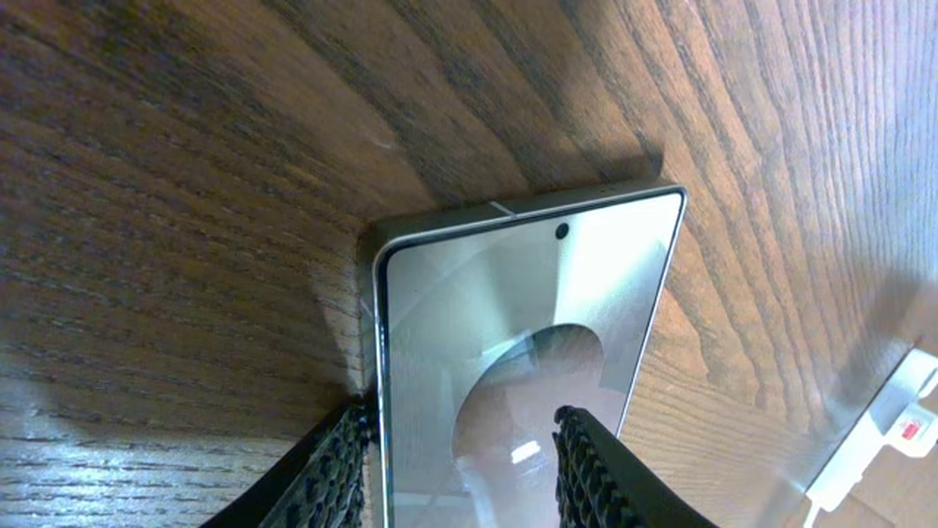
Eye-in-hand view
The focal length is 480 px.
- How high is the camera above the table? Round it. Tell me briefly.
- The camera is at 7 centimeters.
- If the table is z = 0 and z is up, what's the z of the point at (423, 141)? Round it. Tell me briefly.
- Its height is 0 centimeters.
